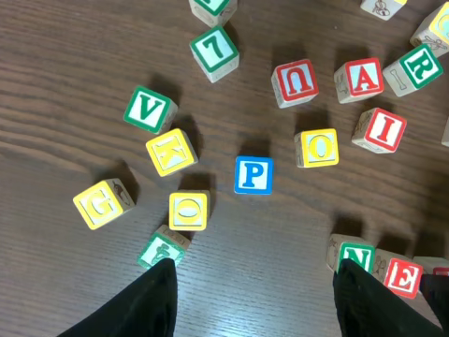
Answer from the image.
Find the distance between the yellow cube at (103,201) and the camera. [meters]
Around 0.239 meters.
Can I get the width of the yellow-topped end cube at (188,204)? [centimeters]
Around 3.1 centimeters.
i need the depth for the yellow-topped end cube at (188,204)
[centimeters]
Around 24.3 centimeters.
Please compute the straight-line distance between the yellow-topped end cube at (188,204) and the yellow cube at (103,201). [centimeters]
Around 6.7 centimeters.
